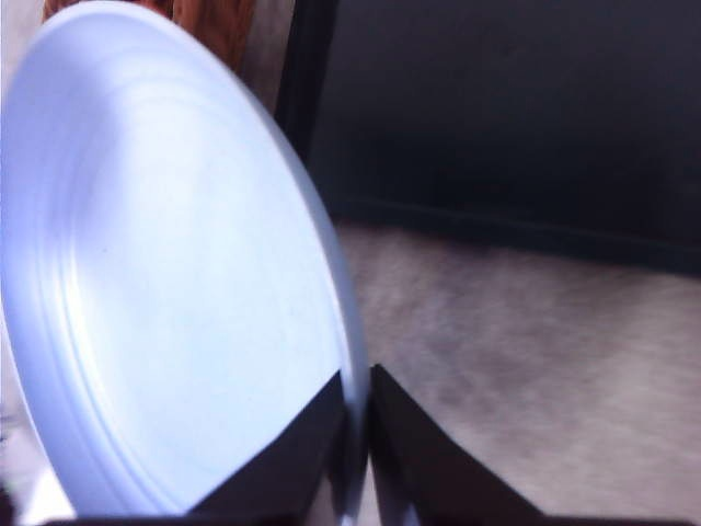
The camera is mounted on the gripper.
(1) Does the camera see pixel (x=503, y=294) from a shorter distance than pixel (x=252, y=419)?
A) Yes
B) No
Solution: B) No
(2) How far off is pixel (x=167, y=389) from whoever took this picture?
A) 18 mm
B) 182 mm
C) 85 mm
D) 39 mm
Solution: B) 182 mm
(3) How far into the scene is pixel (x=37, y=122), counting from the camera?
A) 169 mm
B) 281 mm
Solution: A) 169 mm
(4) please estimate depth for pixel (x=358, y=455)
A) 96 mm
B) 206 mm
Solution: A) 96 mm
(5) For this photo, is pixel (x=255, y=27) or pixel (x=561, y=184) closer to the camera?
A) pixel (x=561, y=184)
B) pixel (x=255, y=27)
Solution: A) pixel (x=561, y=184)
